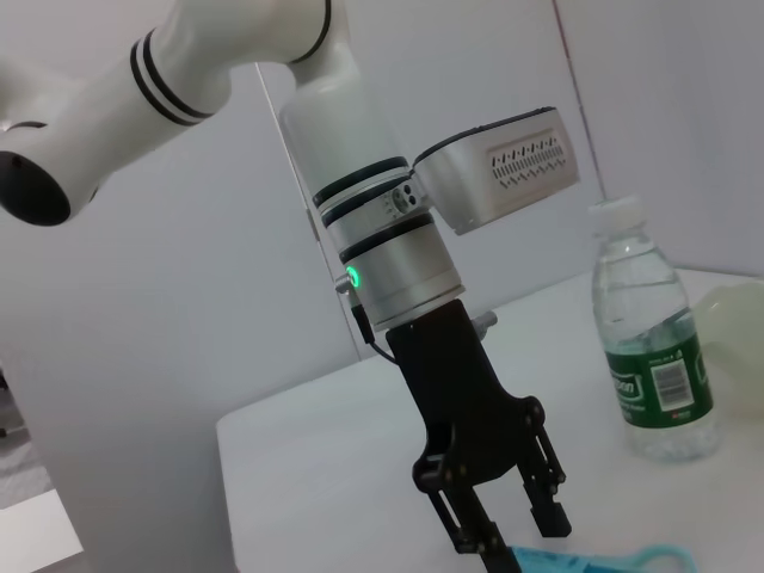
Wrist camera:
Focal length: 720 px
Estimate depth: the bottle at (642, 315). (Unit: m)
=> About 0.463m.
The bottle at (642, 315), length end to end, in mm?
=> About 178mm.
